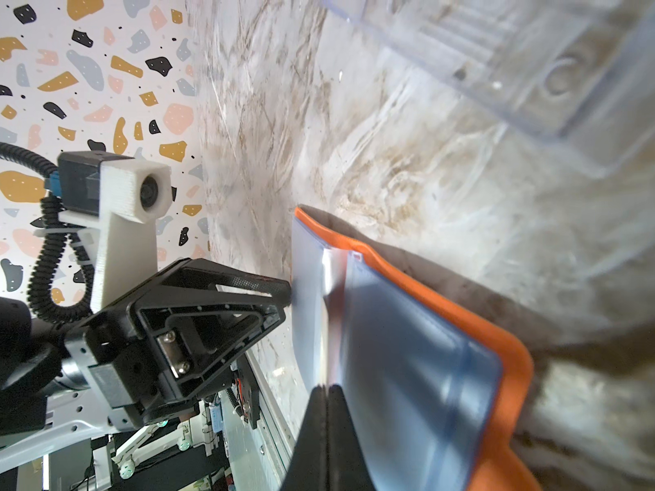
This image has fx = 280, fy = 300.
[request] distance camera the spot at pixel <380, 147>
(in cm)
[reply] The camera is separated from the spot at pixel <380, 147> by 11.0 centimeters.
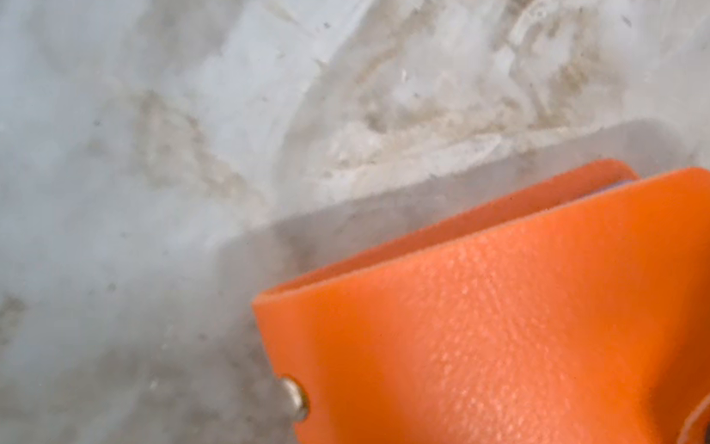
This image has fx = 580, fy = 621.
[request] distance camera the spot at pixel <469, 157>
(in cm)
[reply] The camera is separated from the spot at pixel <469, 157> by 9.9 centimeters.
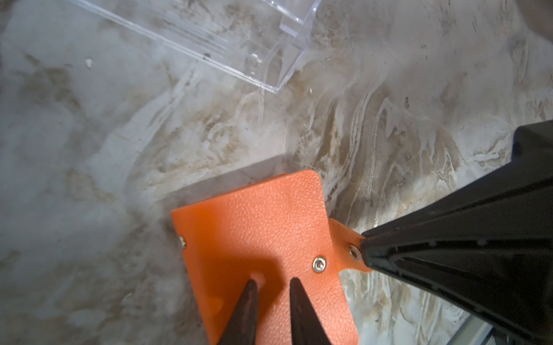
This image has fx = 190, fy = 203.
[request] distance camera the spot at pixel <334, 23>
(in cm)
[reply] The camera is separated from the spot at pixel <334, 23> by 14.1 centimeters.
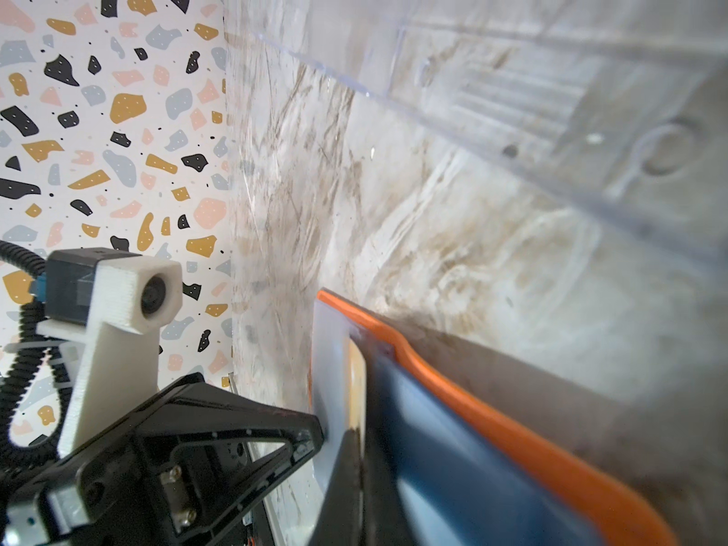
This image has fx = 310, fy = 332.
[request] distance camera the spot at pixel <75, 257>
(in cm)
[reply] The camera is separated from the spot at pixel <75, 257> by 13.4 centimeters.
